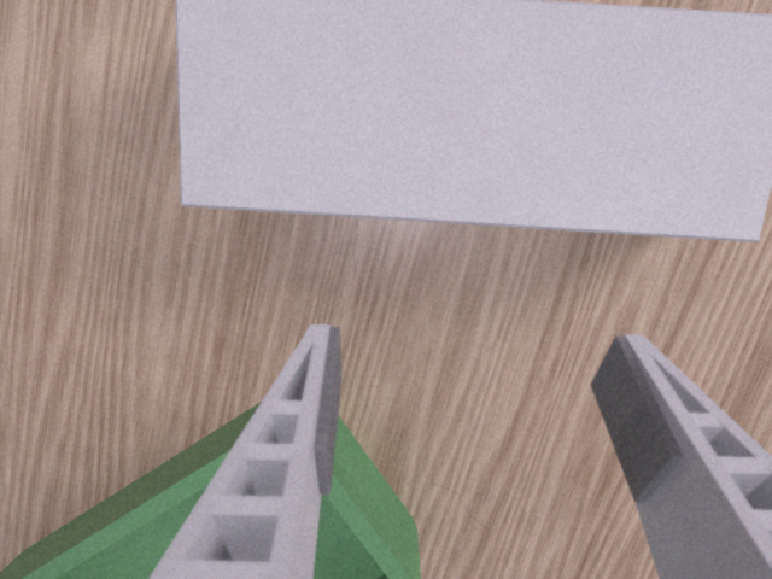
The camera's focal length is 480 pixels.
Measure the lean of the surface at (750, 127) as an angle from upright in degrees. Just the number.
90
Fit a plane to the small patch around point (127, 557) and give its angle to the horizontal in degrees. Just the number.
0
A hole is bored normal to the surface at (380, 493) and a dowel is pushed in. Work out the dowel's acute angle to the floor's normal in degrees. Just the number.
90
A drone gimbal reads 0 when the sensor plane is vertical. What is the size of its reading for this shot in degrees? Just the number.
78
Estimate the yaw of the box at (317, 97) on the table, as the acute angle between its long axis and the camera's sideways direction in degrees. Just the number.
4
